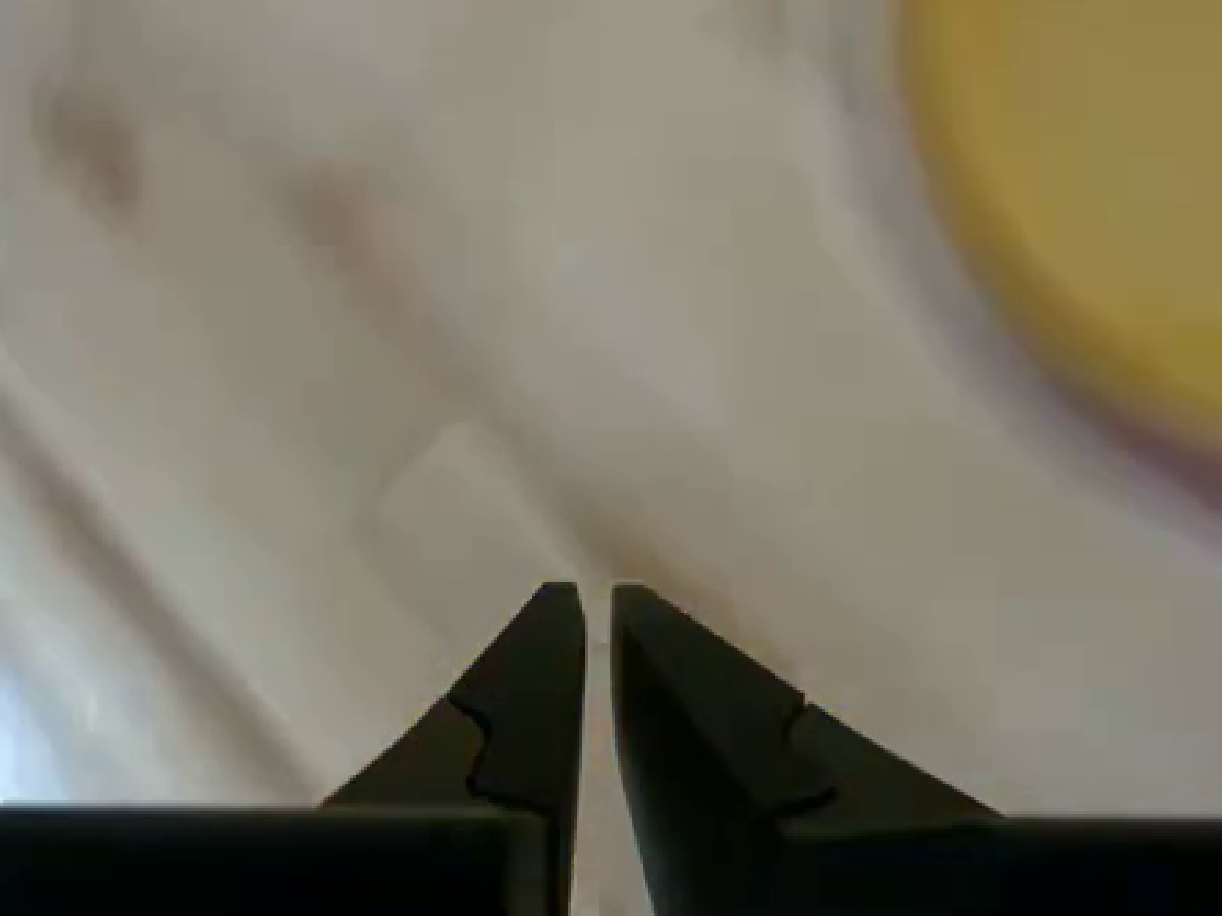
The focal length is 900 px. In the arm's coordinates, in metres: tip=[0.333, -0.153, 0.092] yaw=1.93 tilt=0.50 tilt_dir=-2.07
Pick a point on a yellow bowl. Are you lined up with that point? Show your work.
Yellow bowl: pixel (1173, 205)
Going straight down, the gripper lands at: (700, 587)
Gap right in the picture ≈ 0.077 m
Gap up in the picture ≈ 0.064 m
Picture right, in the arm's axes = (cos(yaw), sin(yaw)) = (cos(1.93), sin(1.93)) = (-0.352, 0.936)
Picture up, in the arm's axes = (-sin(yaw), cos(yaw)) = (-0.936, -0.352)
Move = gap right × picture right + gap up × picture up = 0.077 × (-0.352, 0.936) + 0.064 × (-0.936, -0.352) = (-0.087, 0.050) m
Target = tip + move = (0.333, -0.153) + (-0.087, 0.050) = (0.246, -0.103) m
Distance to move = √((-0.087)² + 0.050²) = 0.100 m
Lined up (within 0.02 m)? 0.100 ≥ 0.02, so no
